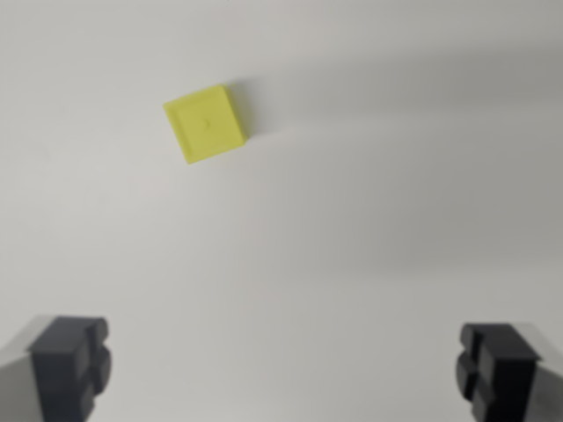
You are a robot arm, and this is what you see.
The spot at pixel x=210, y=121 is 5 centimetres above the table.
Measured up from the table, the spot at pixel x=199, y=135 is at 5 centimetres.
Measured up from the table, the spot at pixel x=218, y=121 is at 5 centimetres.
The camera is 44 centimetres above the table.
